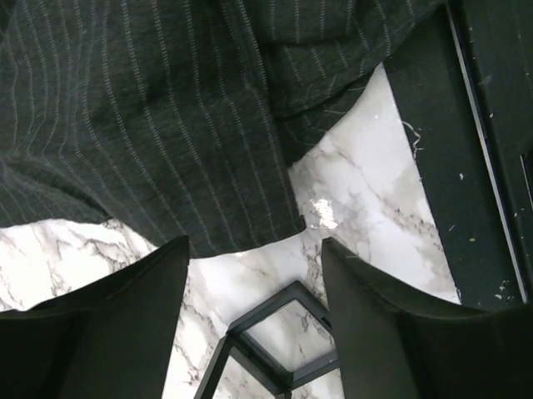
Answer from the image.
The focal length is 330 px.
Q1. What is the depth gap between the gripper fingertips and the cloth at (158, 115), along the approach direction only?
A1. 3.3 cm ahead.

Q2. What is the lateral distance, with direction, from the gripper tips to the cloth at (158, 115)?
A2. About 3.9 cm to the left, I think.

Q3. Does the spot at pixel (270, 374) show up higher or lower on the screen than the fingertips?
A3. In the 2D image, the spot at pixel (270, 374) appears lower than the fingertips.

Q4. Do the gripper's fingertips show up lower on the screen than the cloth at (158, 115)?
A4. Yes.

